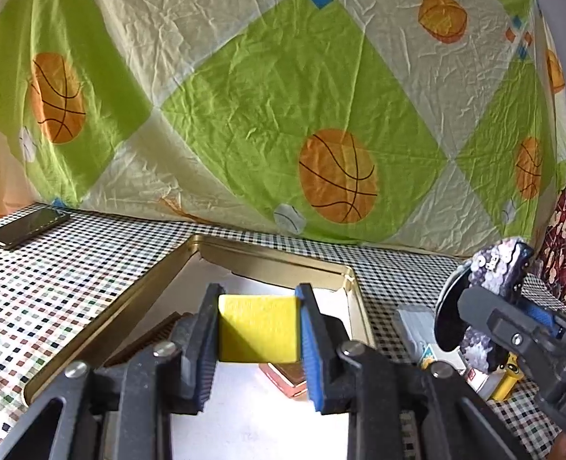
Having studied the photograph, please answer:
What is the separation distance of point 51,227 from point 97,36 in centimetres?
33.2

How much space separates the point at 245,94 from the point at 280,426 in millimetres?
431

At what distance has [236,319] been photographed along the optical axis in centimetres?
10.1

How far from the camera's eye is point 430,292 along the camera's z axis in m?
0.431

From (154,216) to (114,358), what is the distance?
35.1cm

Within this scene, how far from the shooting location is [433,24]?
16.79 inches

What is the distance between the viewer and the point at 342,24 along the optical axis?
1.336 feet

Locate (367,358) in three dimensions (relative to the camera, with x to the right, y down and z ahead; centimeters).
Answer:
(2.5, 3.7, 7.7)

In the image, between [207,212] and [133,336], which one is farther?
[207,212]

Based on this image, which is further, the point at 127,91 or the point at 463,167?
the point at 463,167

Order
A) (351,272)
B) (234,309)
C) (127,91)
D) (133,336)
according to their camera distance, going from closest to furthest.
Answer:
(234,309) → (133,336) → (351,272) → (127,91)

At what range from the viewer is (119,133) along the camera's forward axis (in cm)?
42.0

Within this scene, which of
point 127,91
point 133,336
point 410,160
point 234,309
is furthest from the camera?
point 410,160

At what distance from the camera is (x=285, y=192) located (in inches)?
19.53

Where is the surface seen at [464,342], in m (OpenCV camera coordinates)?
(0.098, 0.060, 0.129)

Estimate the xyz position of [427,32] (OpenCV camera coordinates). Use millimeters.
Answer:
(291, -374, 431)

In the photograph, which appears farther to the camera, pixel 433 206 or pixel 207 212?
pixel 433 206

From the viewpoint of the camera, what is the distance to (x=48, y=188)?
0.414 meters

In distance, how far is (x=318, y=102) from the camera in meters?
0.447

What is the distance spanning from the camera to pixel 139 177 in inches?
17.96

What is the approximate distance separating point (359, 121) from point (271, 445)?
1.536ft

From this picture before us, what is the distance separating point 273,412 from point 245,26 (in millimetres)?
494

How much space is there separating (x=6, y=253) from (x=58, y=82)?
0.984 feet
